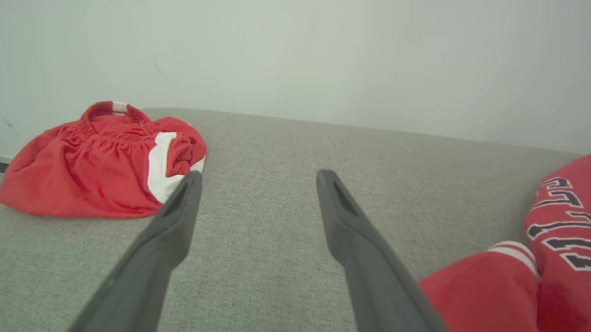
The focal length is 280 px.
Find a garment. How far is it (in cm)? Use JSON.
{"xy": [102, 168], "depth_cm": 25.9}
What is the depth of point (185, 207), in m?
0.09
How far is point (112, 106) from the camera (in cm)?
36.5
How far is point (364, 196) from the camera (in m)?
0.27
